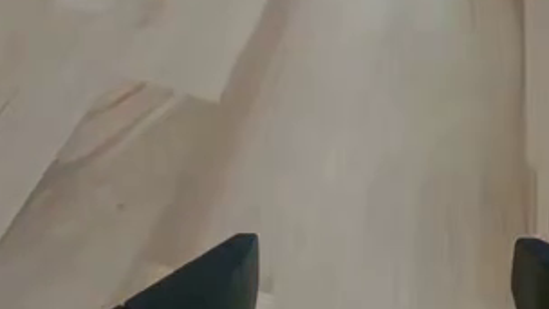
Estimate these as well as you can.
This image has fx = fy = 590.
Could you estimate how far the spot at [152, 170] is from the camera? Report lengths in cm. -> That's 23.1 cm.
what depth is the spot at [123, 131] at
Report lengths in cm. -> Its depth is about 24.2 cm.
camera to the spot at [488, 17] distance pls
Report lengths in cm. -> 32.1 cm from the camera.
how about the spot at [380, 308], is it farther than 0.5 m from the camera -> No.
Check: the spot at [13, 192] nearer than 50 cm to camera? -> Yes.
